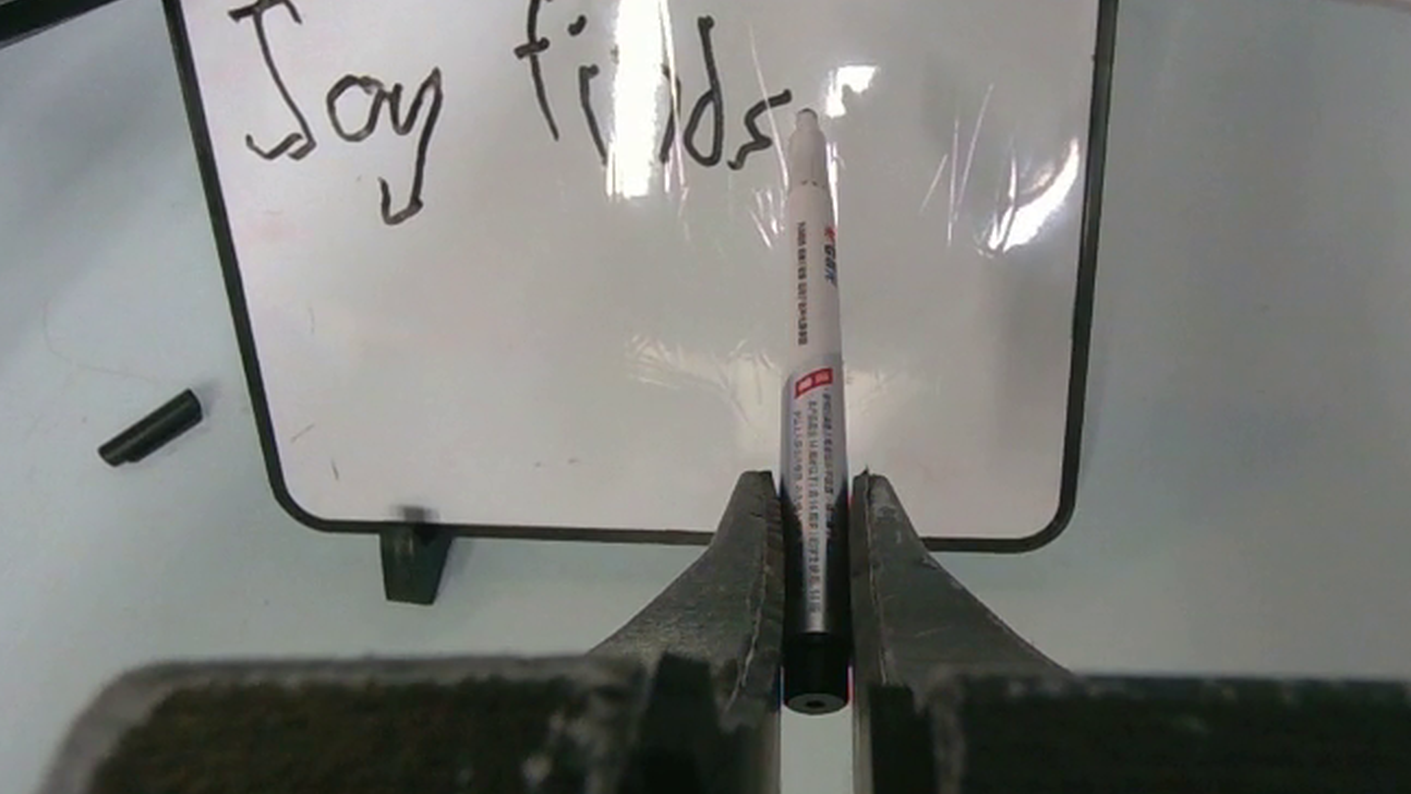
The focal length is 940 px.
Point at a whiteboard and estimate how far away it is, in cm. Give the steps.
Location: (496, 97)
Edge pixels: (216, 229), (1095, 229)
Span in pixels = 1095 - 216 = 879 px
Real span: about 29.6 cm
Distance from the camera = focal length * real span / span in pixels = 940 * 29.6 / 879 = 31.7 cm
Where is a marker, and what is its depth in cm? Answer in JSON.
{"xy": [810, 518], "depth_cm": 11.9}
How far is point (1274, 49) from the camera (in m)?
0.49
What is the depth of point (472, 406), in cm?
33.5
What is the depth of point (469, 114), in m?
0.30
